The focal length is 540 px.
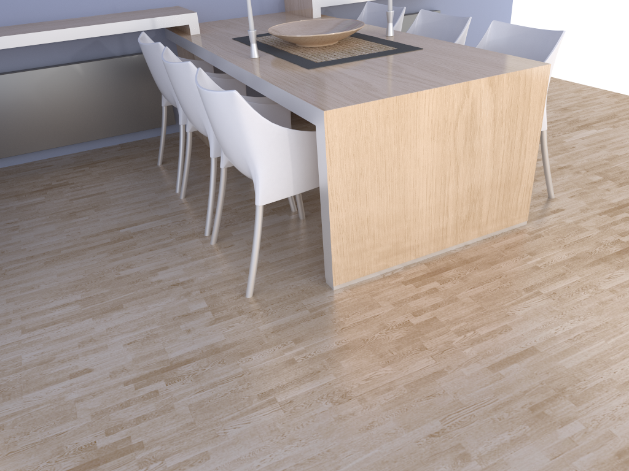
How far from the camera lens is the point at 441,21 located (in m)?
3.06

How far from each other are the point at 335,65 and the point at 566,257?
1.25m

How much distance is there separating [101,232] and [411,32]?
2.05m

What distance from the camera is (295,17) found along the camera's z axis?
366cm

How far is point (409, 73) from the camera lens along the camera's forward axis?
213 cm

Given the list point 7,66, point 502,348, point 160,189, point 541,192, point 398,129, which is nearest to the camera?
point 502,348

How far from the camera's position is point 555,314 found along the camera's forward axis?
6.31 ft

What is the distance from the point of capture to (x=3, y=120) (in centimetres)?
337

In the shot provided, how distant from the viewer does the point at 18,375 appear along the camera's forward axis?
1.82 metres

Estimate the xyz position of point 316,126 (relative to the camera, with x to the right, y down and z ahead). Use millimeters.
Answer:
(7, -372, 1859)

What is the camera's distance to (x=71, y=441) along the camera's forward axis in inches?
61.6

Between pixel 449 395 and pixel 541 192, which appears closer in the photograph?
pixel 449 395

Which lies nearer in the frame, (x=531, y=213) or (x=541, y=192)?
(x=531, y=213)

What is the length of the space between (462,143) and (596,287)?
0.74m

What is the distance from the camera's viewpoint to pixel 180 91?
2407 mm

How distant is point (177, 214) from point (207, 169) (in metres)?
0.59

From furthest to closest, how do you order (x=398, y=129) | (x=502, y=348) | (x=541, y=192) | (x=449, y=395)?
(x=541, y=192)
(x=398, y=129)
(x=502, y=348)
(x=449, y=395)

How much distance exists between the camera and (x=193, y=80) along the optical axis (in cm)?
229

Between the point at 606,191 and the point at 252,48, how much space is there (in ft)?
6.18

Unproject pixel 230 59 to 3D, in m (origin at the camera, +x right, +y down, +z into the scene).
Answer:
(-0.40, -0.84, 2.60)

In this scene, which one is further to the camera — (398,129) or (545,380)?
(398,129)

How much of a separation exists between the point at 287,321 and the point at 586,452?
1014 mm

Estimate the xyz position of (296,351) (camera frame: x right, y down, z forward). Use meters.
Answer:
(-0.06, 0.39, 1.84)
